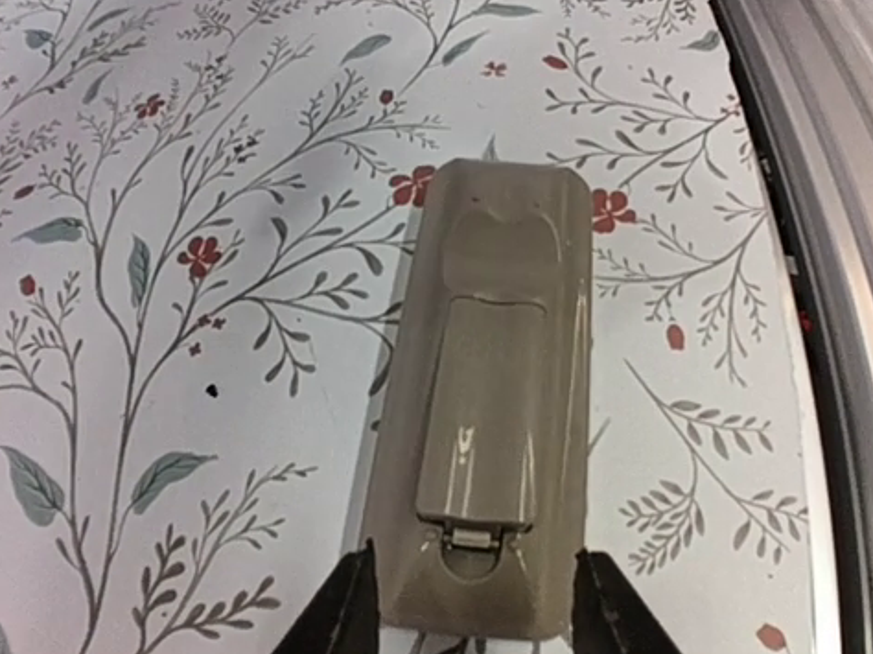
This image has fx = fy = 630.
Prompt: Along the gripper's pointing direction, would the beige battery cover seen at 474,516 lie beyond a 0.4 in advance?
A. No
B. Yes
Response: B

